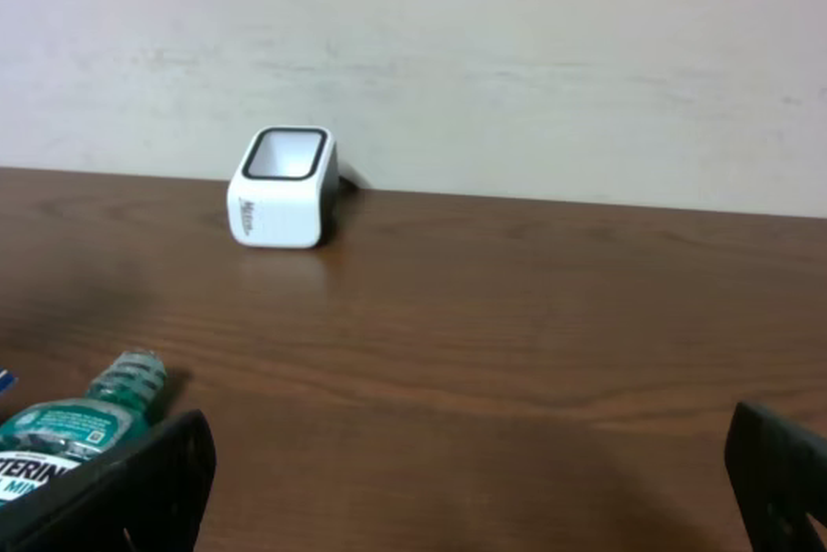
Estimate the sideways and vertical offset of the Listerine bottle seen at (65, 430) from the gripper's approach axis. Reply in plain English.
To line the gripper up with the Listerine bottle seen at (65, 430) in its own frame, it should move 192 millimeters left and 101 millimeters down.
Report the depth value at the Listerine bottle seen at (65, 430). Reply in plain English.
It's 244 millimeters away.
